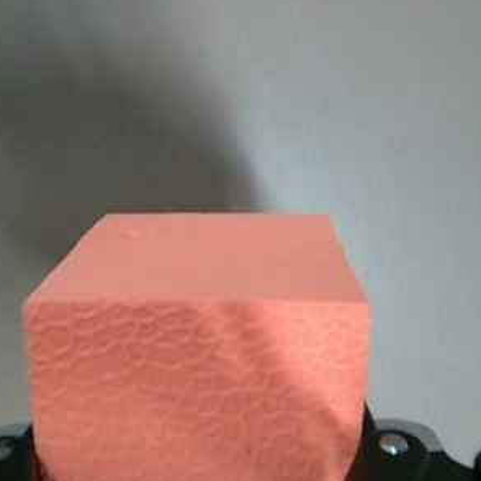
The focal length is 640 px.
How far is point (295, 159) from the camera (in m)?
0.237
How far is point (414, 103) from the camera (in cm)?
24.1
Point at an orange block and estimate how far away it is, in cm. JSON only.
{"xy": [197, 341], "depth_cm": 10.5}
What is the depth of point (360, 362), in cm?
10.7
